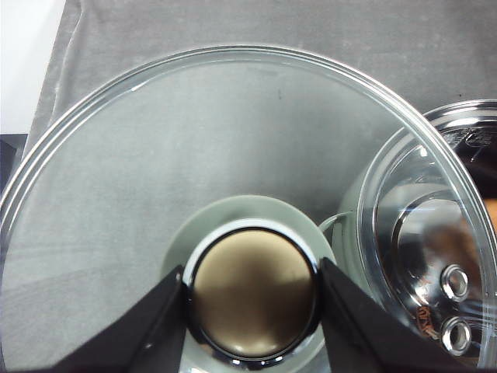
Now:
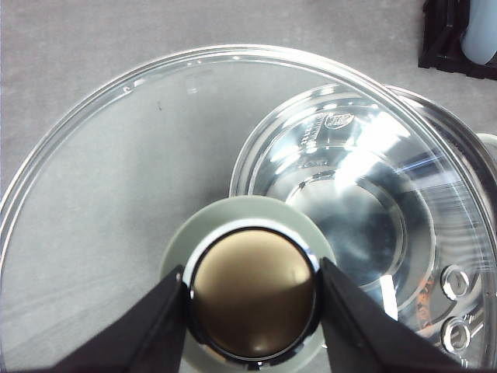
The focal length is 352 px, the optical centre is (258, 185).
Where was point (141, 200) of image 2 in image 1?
[249, 183]
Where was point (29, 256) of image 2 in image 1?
[143, 213]
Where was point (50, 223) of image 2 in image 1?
[165, 188]
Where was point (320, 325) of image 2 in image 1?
on the gripper
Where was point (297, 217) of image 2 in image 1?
moved
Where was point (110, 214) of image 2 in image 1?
[219, 190]
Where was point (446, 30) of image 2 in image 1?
out of view
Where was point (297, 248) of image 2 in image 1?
moved
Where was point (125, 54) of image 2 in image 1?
[255, 40]
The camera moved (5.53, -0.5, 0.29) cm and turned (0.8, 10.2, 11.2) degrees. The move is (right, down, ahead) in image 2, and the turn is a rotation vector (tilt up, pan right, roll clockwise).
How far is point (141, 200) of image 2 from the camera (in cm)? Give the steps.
Same point in image 1: (249, 183)
Lens distortion: small
Without the rotation = (249, 183) rotated by (-0.8, -10.2, -11.2) degrees = (186, 196)
Shift in x = 186 - 141 = 45 px
Pixels from centre = 186 - 258 = -72 px
Depth = (focal length * move right - pixels from centre * move ahead) / shift = (352 * 5.53 - (-72) * 0.29) / 45 = (1946.56 - (-20.88)) / 45 = 1967.44 / 45 = 43.7 cm
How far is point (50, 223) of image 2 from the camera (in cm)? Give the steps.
Same point in image 1: (165, 188)
Lens distortion: small
Without the rotation = (165, 188) rotated by (-0.8, -10.2, -11.2) degrees = (97, 219)
Shift in x = 97 - 50 = 47 px
Pixels from centre = 97 - 258 = -161 px
Depth = (focal length * move right - pixels from centre * move ahead) / shift = (352 * 5.53 - (-161) * 0.29) / 47 = (1946.56 - (-46.69)) / 47 = 1993.25 / 47 = 42.4 cm
